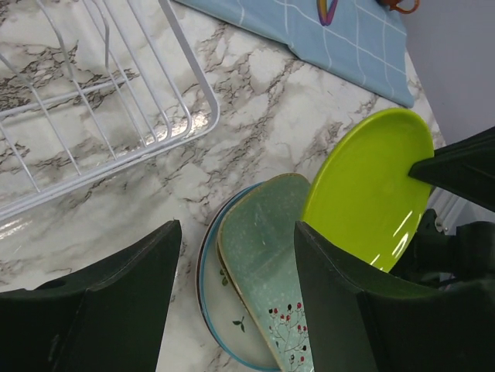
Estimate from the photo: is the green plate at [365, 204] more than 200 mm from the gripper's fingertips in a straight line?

no

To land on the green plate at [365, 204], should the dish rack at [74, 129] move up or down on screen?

down

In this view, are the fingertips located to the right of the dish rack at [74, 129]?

yes

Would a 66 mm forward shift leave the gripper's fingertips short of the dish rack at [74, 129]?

yes

